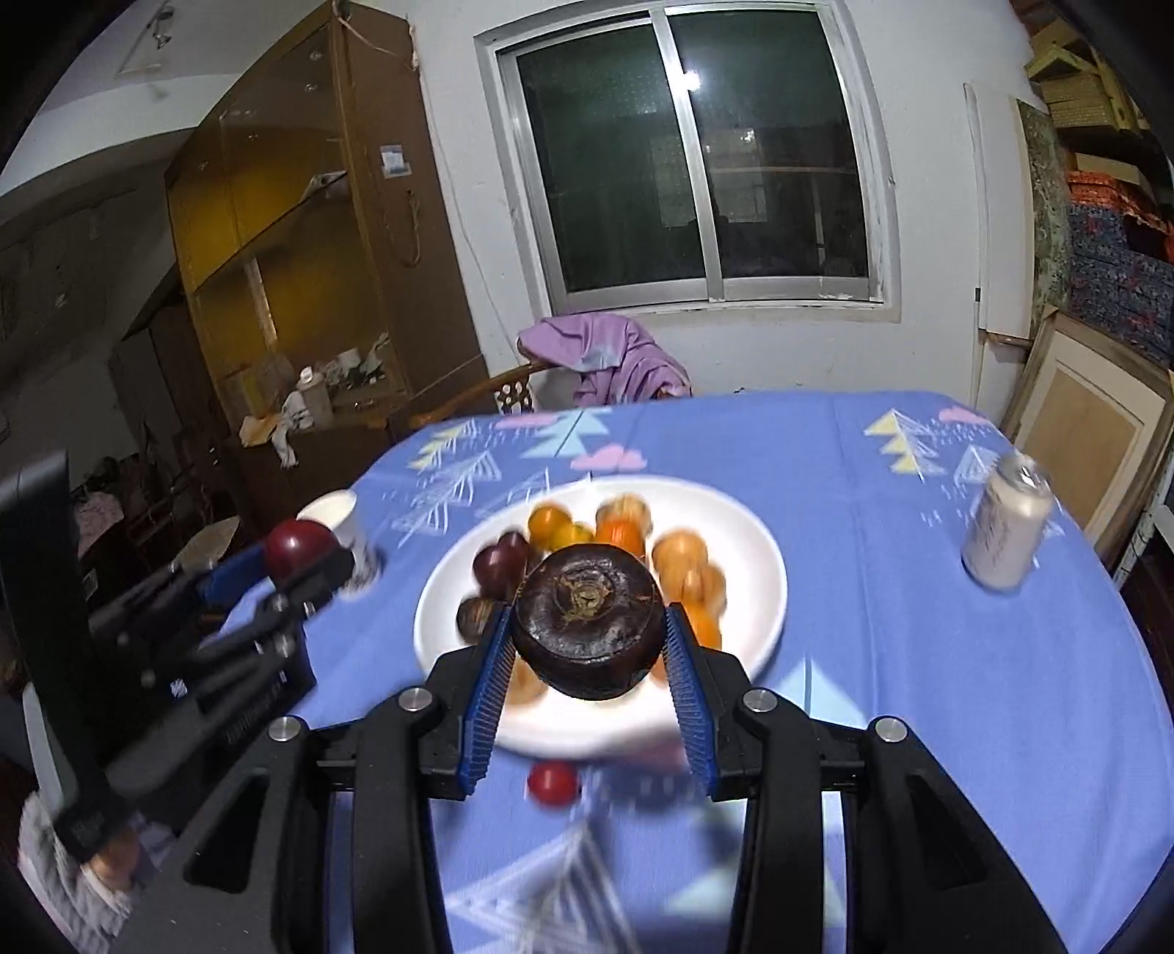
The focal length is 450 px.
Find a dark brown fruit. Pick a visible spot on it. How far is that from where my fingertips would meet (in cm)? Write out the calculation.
Where the fingertips would meet: at (593, 625), depth ≈ 12.9 cm
Dark brown fruit: at (588, 628), depth ≈ 10.8 cm
Ahead = object depth - fingertip depth = 10.8 - 12.9 = -2.1 cm
Right of the fingertips ≈ -0.2 cm
Down from the fingertips ≈ -0.5 cm
Total distance = sqrt(ahead^2 + right^2 + down^2) = sqrt((-2.1)^2 + (-0.2)^2 + (-0.5)^2) = 2.2 cm
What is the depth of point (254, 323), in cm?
139.1
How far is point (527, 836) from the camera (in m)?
0.190
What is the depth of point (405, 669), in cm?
30.3
